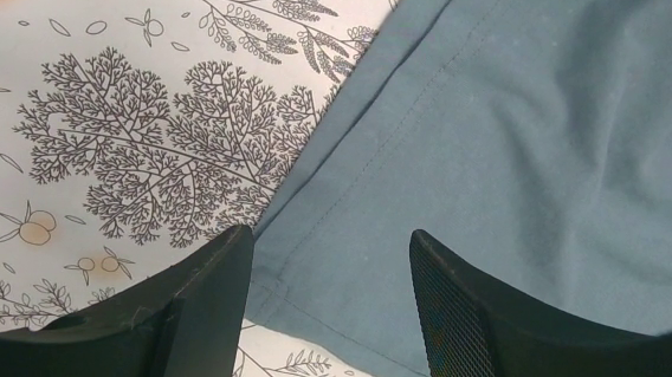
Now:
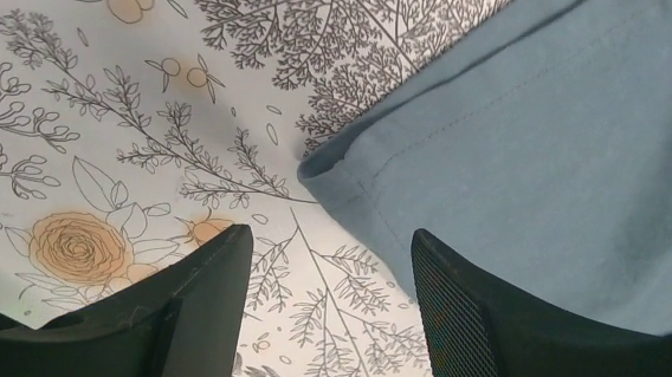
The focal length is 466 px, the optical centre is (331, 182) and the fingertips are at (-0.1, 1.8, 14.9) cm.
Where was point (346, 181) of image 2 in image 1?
[252, 289]
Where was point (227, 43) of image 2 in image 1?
[123, 230]
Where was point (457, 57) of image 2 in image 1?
[306, 161]
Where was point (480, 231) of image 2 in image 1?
[398, 288]
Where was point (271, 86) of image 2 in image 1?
[172, 249]
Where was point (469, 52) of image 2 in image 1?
[314, 155]
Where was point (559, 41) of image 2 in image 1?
[380, 121]
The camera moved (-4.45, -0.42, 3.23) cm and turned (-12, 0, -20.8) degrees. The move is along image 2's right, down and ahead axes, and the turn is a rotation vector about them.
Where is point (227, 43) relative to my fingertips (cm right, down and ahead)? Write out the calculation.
In image 1: (123, 230)
Lens distortion: small
With the camera's turn undone = (123, 230) rotated by (12, 0, 20.8) degrees = (134, 56)
Disparity in x = 134 − 227 = -93 px
Pixels from centre = 134 − 331 = -197 px
Depth = (focal length × move right − pixels from centre × move ahead) ÷ disparity = (466 × (-4.45) − (-197) × 3.23) ÷ (-93) = (-2073.7 − (-636.31)) ÷ (-93) = -1437.39 ÷ (-93) = 15.5 cm
Right of the camera = (x − centre x) × depth ÷ focal length = (227 − 331) × 15.5 ÷ 466 = -3.5 cm
Down from the camera = (y − centre y) × depth ÷ focal length = (43 − 182) × 15.5 ÷ 466 = -4.6 cm
From the fingertips = (right, down, depth) − fingertips = (-3.5, -4.6, 15.5) − (-0.1, 1.8, 14.9) = (-3.4, -6.4, 0.6) cm
Would closing now pinch that exact spot? no
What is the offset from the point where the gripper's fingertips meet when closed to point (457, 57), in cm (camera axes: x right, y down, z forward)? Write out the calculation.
In image 1: (306, 161)
Lens distortion: small
With the camera's turn undone = (306, 161) rotated by (12, 0, 20.8) degrees = (333, 55)
Disparity in x = 333 − 457 = -124 px
Pixels from centre = 333 − 331 = 2 px
Depth = (focal length × move right − pixels from centre × move ahead) ÷ disparity = (466 × (-4.45) − 2 × 3.23) ÷ (-124) = (-2073.7 − 6.46) ÷ (-124) = -2080.16 ÷ (-124) = 16.8 cm
Right of the camera = (x − centre x) × depth ÷ focal length = (457 − 331) × 16.8 ÷ 466 = 4.5 cm
Down from the camera = (y − centre y) × depth ÷ focal length = (57 − 182) × 16.8 ÷ 466 = -4.5 cm
From the fingertips = (right, down, depth) − fingertips = (4.5, -4.5, 16.8) − (-0.1, 1.8, 14.9) = (4.6, -6.3, 1.9) cm
Would closing now pinch that exact spot? no
